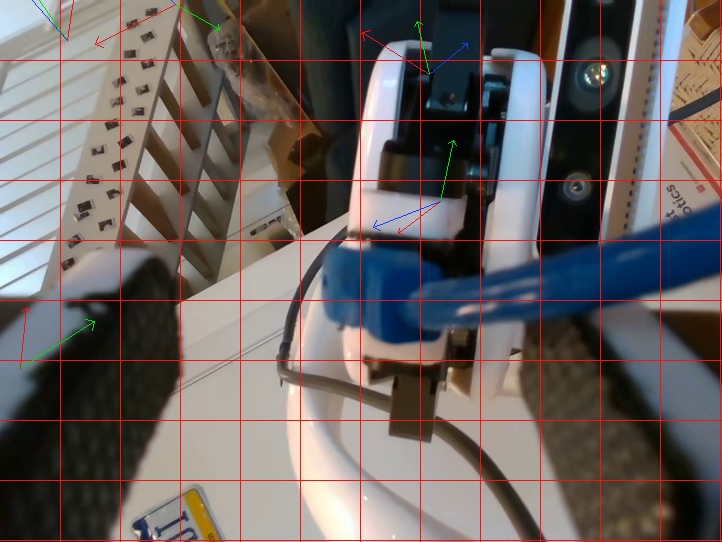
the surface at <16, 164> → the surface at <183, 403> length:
2.67 meters
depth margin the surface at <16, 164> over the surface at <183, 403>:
2.11 meters
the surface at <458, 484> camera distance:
1.29 meters
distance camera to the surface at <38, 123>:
3.55 meters
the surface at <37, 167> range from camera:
3.55 meters
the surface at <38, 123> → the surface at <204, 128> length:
1.00 meters
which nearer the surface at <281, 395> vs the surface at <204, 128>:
The surface at <281, 395>
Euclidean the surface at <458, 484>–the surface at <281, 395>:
0.40 meters
